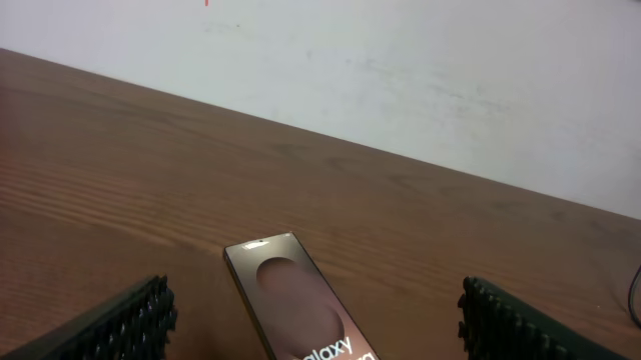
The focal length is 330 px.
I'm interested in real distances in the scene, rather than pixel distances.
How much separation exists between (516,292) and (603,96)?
44.7 centimetres

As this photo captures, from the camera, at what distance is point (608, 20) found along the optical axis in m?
0.523

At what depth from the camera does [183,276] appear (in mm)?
278

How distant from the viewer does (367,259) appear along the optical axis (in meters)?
0.362

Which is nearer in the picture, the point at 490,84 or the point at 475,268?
the point at 475,268

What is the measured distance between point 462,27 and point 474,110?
14.9cm

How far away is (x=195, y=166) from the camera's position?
417 mm

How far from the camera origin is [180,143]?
1.484ft

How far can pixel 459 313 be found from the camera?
33.4cm

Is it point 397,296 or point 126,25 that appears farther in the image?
point 126,25

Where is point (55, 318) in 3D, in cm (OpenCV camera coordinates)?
(-18.5, 9.5, 22.2)

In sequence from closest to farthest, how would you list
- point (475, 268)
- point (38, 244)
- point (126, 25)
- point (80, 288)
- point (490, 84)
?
point (80, 288) → point (38, 244) → point (475, 268) → point (126, 25) → point (490, 84)

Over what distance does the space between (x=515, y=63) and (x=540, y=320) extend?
60.6 centimetres

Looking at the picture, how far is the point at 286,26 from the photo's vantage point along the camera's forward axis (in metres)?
0.521

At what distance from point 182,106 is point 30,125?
0.672 feet

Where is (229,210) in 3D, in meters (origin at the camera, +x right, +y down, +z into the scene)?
(-0.106, 0.034, 0.366)

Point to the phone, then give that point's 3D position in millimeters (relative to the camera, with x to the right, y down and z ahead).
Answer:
(299, 312), at (-20, 111, 272)

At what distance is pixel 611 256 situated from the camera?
538mm
